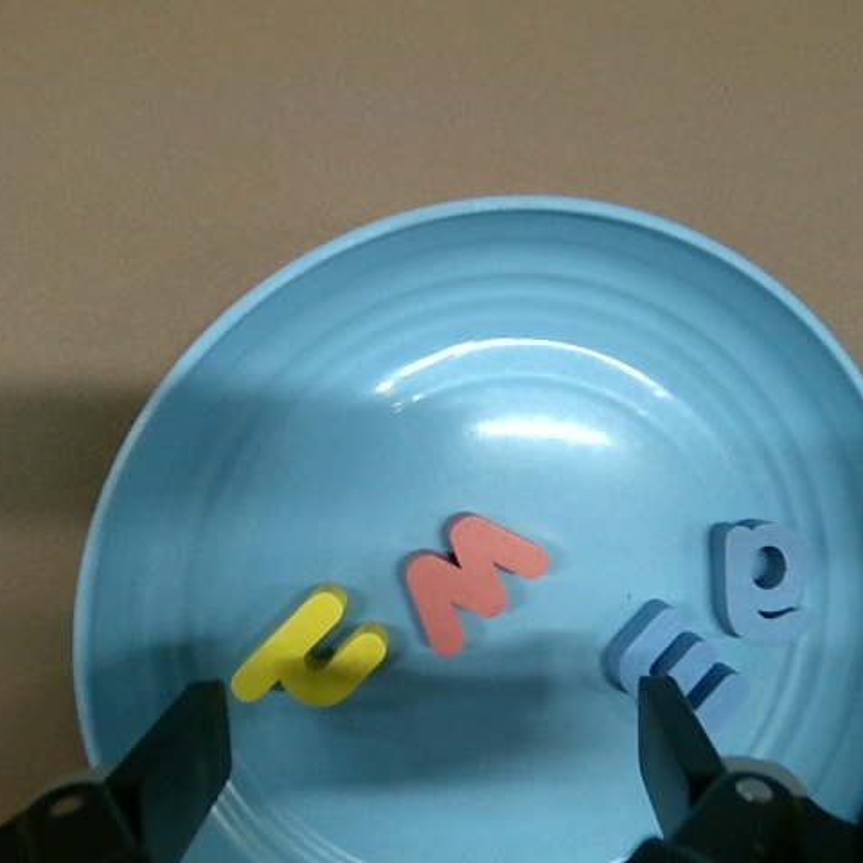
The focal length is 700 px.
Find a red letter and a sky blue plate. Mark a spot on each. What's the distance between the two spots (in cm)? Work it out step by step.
Red letter: pixel (473, 579), depth ≈ 16.8 cm
Sky blue plate: pixel (495, 324), depth ≈ 16.9 cm
Offset in the image plane ≈ 6.2 cm
Depth offset = 16.9 − 16.8 = 0.1 cm
Straight-line distance = √(offset in the image plane² + depth offset²) = √(6.2² + 0.1²) = 6.2 cm
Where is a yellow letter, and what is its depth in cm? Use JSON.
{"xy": [286, 651], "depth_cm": 16.3}
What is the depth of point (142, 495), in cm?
14.6
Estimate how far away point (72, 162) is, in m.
0.16
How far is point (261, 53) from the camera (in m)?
0.17
